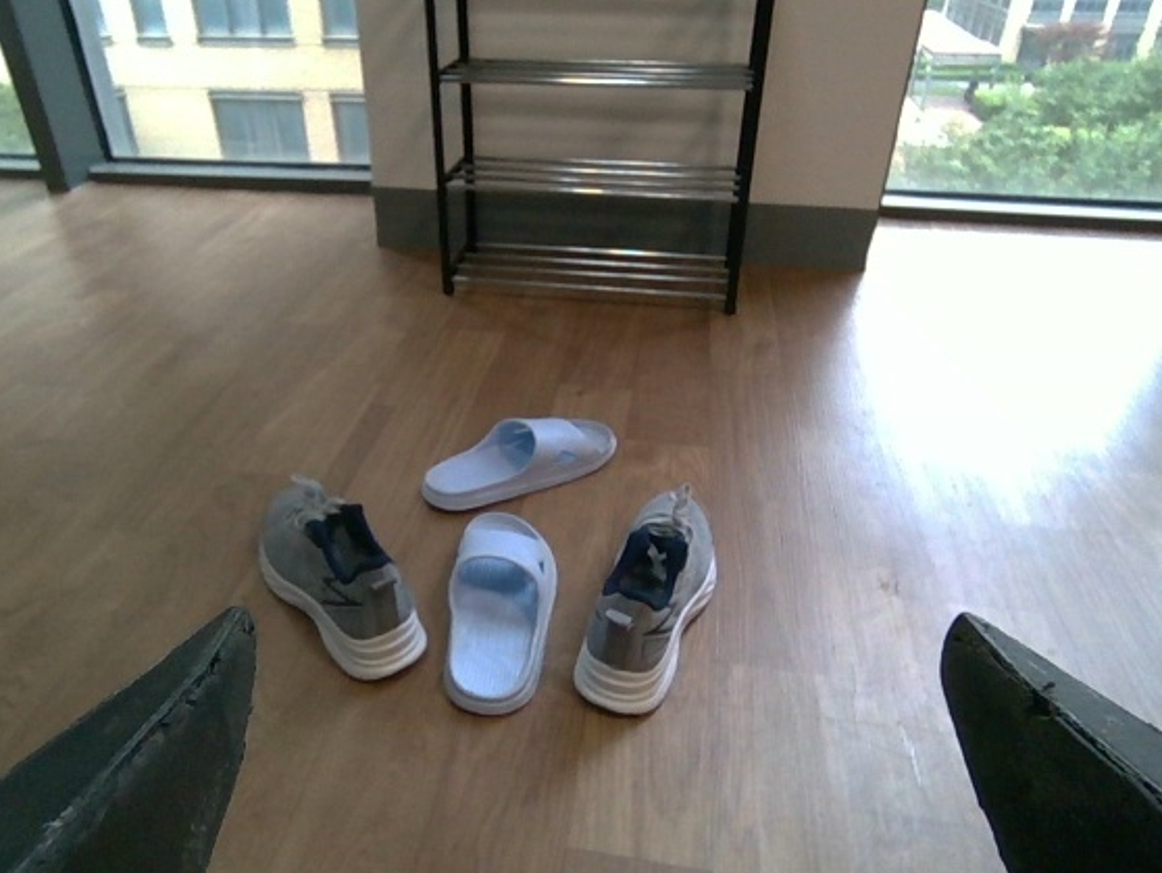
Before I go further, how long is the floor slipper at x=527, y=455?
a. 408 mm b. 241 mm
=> b. 241 mm
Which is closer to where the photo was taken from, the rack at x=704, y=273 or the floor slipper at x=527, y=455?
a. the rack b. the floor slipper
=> b. the floor slipper
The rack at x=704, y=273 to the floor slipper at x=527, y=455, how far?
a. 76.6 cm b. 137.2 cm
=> a. 76.6 cm
